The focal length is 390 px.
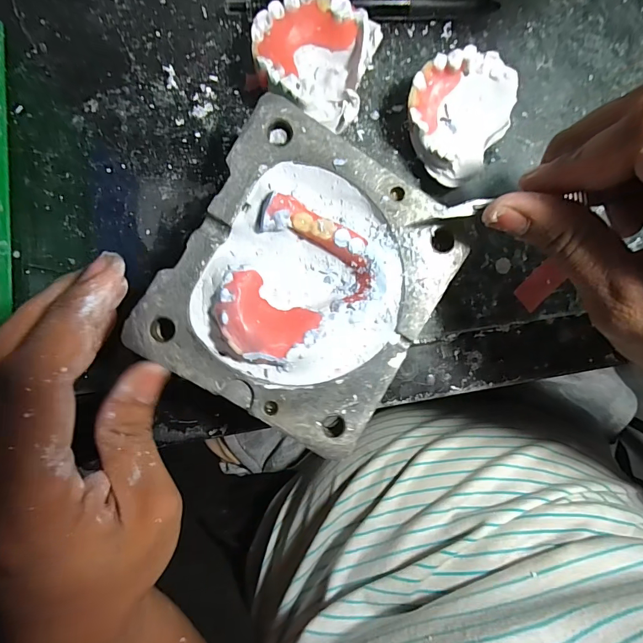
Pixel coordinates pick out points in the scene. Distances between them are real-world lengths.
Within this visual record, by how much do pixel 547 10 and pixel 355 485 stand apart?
0.321 m

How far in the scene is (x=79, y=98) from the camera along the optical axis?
0.658 ft

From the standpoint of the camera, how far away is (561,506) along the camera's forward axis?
245 mm

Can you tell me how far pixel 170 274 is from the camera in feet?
0.557

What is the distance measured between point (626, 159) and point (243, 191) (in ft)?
0.457

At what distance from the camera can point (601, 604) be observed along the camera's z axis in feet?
0.619

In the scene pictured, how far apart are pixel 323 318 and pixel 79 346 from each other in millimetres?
96

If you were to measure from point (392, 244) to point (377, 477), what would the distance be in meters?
0.181

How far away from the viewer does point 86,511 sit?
13.3 cm

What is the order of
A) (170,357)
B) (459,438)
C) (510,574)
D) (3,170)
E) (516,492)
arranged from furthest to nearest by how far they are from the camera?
1. (459,438)
2. (516,492)
3. (510,574)
4. (3,170)
5. (170,357)

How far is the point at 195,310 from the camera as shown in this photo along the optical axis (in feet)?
0.572

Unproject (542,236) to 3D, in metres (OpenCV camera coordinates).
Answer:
(0.088, -0.034, 0.158)

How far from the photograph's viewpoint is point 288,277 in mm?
186

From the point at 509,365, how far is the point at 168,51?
0.839 feet

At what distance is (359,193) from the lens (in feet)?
0.594

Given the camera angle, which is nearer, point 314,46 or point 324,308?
point 324,308

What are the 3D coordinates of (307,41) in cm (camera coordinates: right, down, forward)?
(-0.7, -13.9, 19.9)

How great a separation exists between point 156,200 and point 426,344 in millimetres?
169

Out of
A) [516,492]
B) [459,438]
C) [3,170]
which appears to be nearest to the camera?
[3,170]

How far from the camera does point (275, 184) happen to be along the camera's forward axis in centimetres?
17.7

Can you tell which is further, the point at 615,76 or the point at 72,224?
the point at 615,76

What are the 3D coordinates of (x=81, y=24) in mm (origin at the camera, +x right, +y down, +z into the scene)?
(-121, -150, 200)

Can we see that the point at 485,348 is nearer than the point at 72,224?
No
